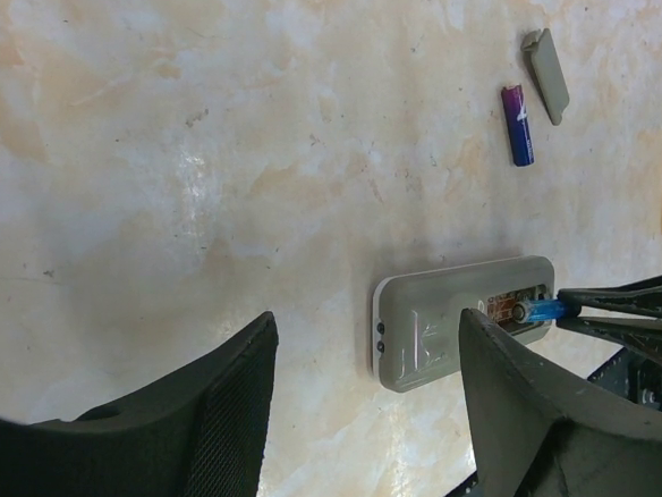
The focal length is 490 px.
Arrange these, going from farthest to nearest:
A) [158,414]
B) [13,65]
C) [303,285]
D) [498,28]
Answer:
[498,28] → [303,285] → [13,65] → [158,414]

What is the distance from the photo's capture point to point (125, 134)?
5.74 inches

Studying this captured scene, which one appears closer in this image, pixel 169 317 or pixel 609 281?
pixel 169 317

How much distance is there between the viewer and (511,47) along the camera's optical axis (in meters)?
0.259

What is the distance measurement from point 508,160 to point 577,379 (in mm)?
197

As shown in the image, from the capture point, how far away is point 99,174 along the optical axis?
0.143 metres

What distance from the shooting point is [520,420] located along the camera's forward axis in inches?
3.39

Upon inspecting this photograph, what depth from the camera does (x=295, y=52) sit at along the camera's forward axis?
0.178 meters

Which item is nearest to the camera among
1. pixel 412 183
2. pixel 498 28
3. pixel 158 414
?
pixel 158 414

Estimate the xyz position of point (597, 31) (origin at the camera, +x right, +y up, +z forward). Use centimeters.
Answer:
(18.2, 14.8, 32.0)

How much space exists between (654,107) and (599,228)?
13.8 cm

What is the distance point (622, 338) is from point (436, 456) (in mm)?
110

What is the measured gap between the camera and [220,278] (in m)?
0.168

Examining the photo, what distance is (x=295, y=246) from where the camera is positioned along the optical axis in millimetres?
184

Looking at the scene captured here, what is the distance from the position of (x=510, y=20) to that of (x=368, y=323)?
180mm

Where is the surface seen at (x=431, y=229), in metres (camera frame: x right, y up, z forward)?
(0.048, 0.009, 0.231)

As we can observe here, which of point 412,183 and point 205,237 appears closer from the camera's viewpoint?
point 205,237

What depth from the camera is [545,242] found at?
29.9 centimetres

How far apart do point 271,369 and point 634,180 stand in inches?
14.57

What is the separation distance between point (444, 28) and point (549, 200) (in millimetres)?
132

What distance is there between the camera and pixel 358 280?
205 millimetres

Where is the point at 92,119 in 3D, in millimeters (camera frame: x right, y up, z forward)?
(-65, 35, 141)

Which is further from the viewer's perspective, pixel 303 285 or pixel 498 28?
pixel 498 28
